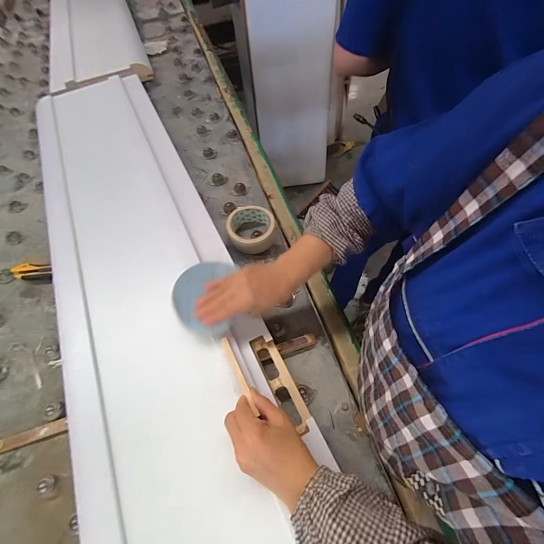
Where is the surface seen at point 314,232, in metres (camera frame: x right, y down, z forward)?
(0.059, -0.055, 0.384)

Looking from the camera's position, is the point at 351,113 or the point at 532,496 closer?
the point at 532,496

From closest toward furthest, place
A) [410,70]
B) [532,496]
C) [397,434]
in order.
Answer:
1. [532,496]
2. [397,434]
3. [410,70]

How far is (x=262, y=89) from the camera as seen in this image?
1409mm

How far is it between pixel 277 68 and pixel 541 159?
4.990 feet

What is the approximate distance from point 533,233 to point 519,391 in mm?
93

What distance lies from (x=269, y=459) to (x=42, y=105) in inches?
39.53

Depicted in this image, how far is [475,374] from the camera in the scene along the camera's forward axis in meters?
0.182

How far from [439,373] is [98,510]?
41.6cm

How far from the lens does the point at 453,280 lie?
21.2 cm

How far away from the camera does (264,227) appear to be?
576 millimetres

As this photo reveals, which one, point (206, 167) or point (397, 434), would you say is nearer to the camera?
point (397, 434)

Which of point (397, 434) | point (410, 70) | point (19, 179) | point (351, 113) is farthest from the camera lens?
point (351, 113)

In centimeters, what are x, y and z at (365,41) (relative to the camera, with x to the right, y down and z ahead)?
(16.9, -41.6, 49.7)

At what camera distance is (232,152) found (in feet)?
2.254

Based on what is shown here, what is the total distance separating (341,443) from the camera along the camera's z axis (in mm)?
387

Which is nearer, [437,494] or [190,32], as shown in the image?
[437,494]

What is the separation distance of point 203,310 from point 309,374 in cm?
19.4

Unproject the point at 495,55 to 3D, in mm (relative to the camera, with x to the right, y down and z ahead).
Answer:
(391, -377, 480)

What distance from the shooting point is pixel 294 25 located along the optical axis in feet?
3.847

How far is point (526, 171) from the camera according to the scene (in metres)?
0.176

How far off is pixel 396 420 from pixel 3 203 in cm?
89.0

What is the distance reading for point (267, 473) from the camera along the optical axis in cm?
28.0
